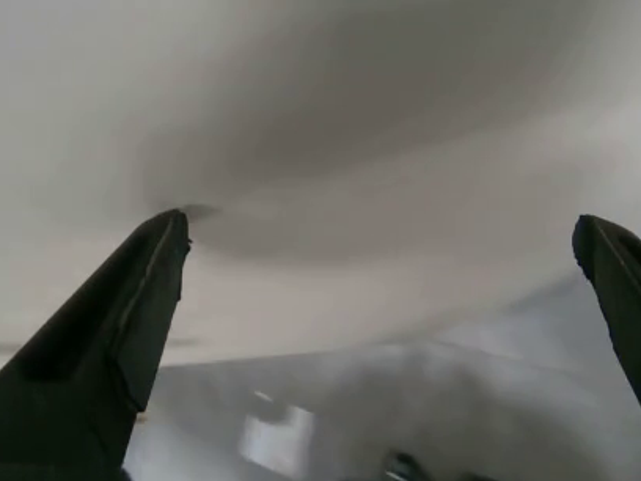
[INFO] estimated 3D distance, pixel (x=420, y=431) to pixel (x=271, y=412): 238mm
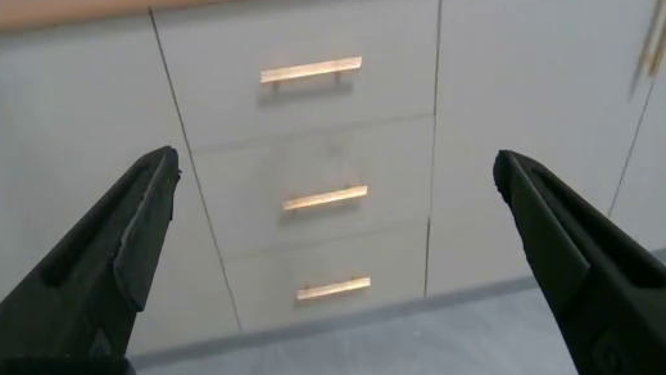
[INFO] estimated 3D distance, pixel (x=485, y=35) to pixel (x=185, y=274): 653mm
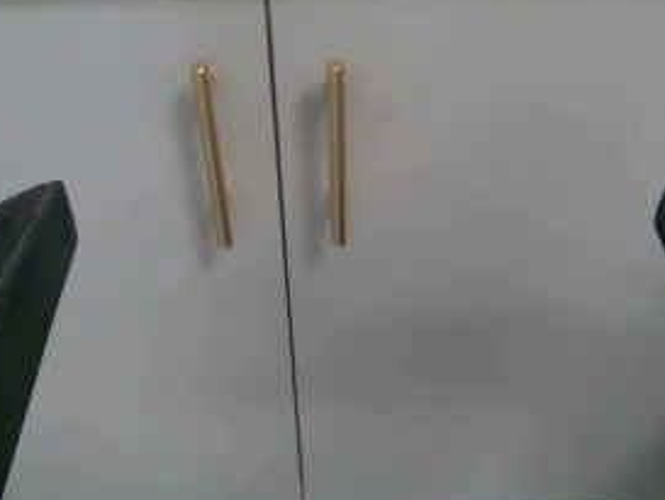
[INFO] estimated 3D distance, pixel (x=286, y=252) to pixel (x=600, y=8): 260mm
